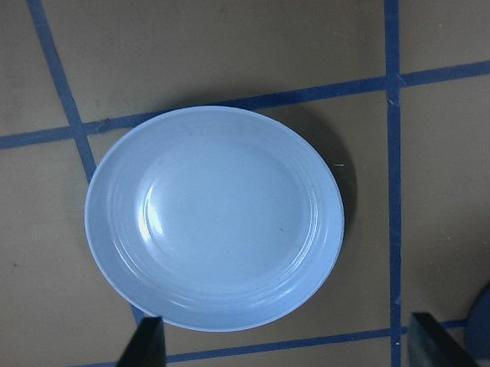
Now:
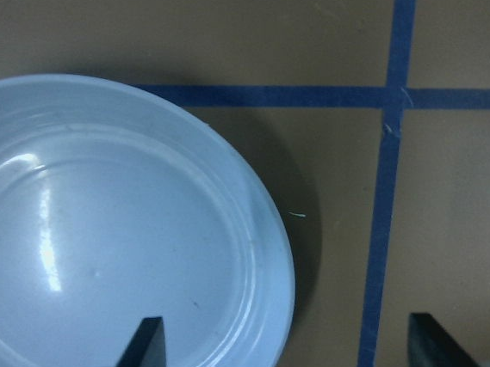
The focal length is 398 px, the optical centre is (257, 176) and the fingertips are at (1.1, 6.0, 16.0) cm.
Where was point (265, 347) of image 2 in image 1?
[329, 250]
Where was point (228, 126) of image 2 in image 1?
[288, 116]
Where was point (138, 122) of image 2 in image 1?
[234, 125]
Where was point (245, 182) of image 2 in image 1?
[304, 151]
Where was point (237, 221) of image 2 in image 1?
[301, 175]
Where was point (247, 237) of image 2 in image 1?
[309, 184]
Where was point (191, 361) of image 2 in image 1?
[282, 265]
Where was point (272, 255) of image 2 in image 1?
[326, 192]
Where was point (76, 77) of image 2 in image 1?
[196, 108]
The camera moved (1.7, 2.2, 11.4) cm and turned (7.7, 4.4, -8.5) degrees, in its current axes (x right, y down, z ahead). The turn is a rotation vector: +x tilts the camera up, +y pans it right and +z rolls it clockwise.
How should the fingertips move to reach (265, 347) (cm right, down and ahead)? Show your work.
In image 1: (329, 250)
Lens distortion: small
Corrected for the turn = (329, 250) rotated by (-7.7, -4.4, 8.5) degrees = (284, 314)
Parallax in y = 314 - 347 = -33 px
Pixels from centre = 314 - 176 = 138 px
Depth = (focal length * move down - pixels from centre * move ahead) / parallax = (398 * 2.2 - 138 * 11.4) / (-33) = (875.6 - 1573.2) / (-33) = -697.6 / (-33) = 21.1 cm
Right of the camera = (x - centre x) * depth / focal length = (265 - 257) * 21.1 / 398 = 0.4 cm
Down from the camera = (y - centre y) * depth / focal length = (347 - 176) * 21.1 / 398 = 9.1 cm
Offset = (right, down, depth) - fingertips = (0.4, 9.1, 21.1) - (1.1, 6.0, 16.0) = (-0.7, 3.1, 5.1) cm
Between the fingers? no
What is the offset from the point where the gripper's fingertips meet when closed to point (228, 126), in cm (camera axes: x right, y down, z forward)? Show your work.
In image 1: (288, 116)
Lens distortion: small
Corrected for the turn = (288, 116) rotated by (-7.7, -4.4, 8.5) degrees = (262, 173)
Parallax in y = 173 - 126 = 47 px
Pixels from centre = 173 - 176 = -3 px
Depth = (focal length * move down - pixels from centre * move ahead) / parallax = (398 * 2.2 - (-3) * 11.4) / 47 = (875.6 - (-34.2)) / 47 = 909.8 / 47 = 19.4 cm
Right of the camera = (x - centre x) * depth / focal length = (228 - 257) * 19.4 / 398 = -1.4 cm
Down from the camera = (y - centre y) * depth / focal length = (126 - 176) * 19.4 / 398 = -2.4 cm
Offset = (right, down, depth) - fingertips = (-1.4, -2.4, 19.4) - (1.1, 6.0, 16.0) = (-2.5, -8.4, 3.4) cm
Between the fingers? no
